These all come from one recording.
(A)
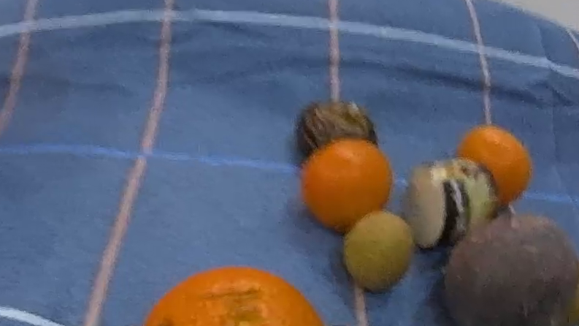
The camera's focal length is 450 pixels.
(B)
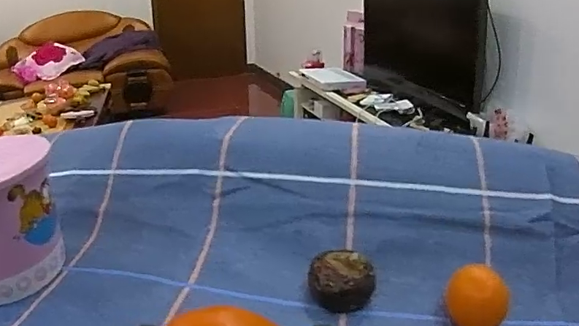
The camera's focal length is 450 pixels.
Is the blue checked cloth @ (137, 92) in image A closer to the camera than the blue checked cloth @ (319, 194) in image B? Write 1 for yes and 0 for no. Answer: 1
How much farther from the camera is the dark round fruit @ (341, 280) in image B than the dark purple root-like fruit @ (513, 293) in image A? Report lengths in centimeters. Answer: 12.0
